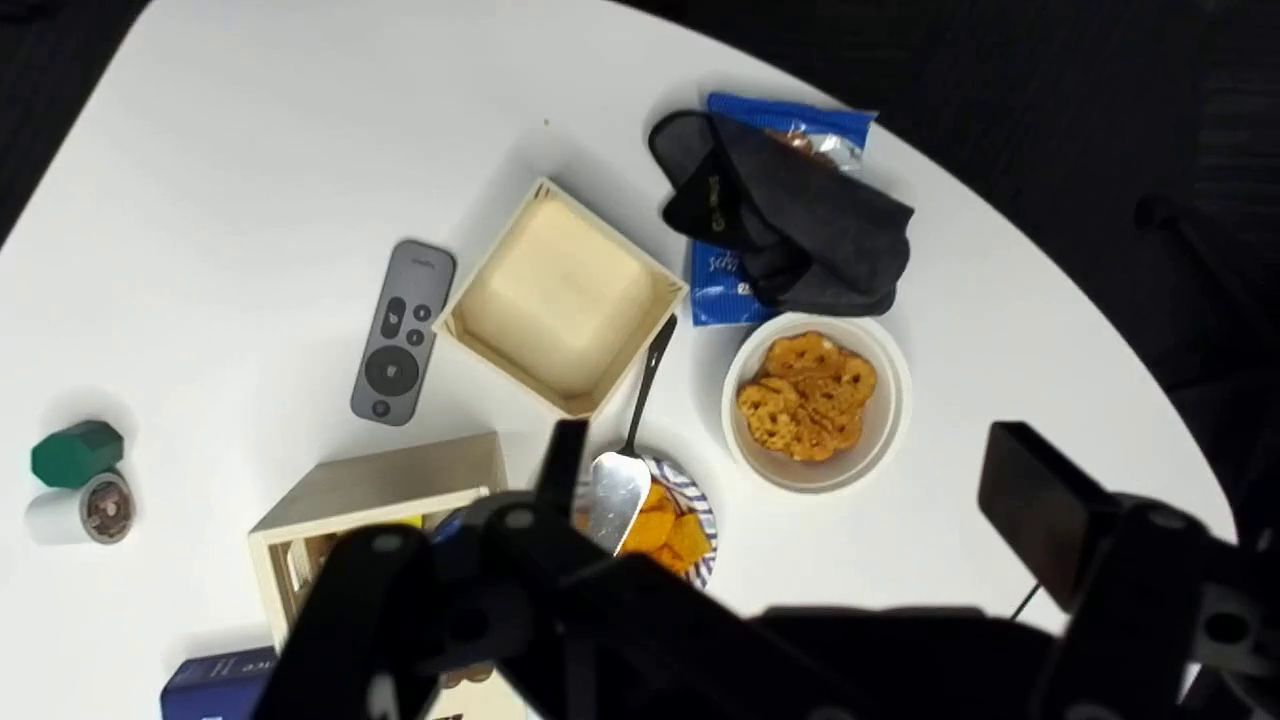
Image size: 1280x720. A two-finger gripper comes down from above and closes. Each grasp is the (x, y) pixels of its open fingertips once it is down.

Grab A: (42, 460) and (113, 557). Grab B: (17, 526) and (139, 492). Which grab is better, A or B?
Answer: B

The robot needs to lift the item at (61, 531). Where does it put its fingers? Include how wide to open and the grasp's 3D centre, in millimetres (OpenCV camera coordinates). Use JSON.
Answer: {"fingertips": [[20, 490], [127, 479]], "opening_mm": 69, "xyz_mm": [-403, 86, 520]}

